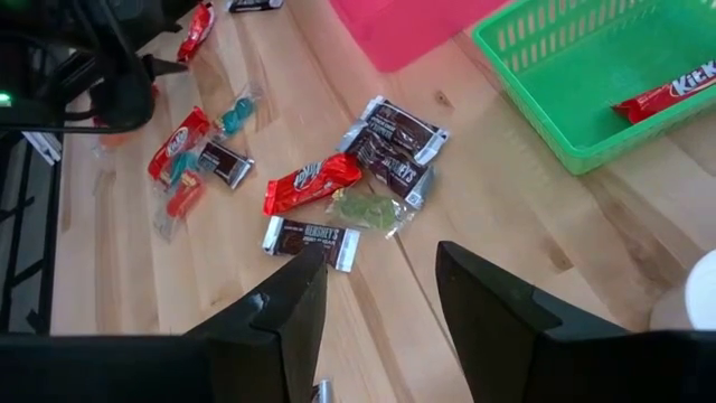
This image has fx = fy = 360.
**Depth to pixel (347, 132), please. Tell me briefly.**
Roughly 314 millimeters.

**Guess how far pixel (403, 293) is from the lens. Tell me briefly.**
Pixel (403, 293) sits about 244 millimeters away.

**For pixel (627, 253) and pixel (380, 83), whose distance to the camera is larger? Tell me briefly.**
The farther one is pixel (380, 83).

